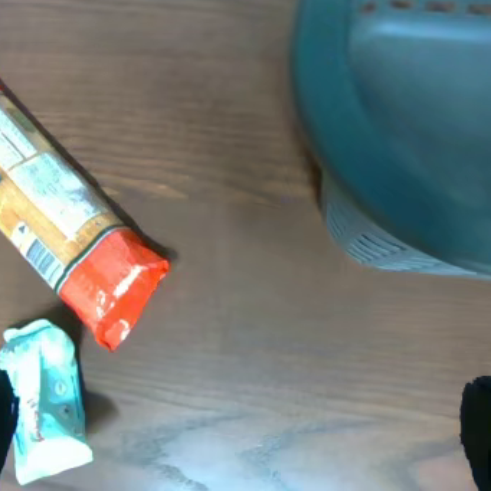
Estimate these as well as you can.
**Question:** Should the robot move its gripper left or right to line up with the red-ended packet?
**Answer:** left

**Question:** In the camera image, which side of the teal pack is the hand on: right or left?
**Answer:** right

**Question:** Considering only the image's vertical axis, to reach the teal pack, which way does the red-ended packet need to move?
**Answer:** down

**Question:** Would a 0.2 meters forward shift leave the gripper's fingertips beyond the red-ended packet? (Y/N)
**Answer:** N

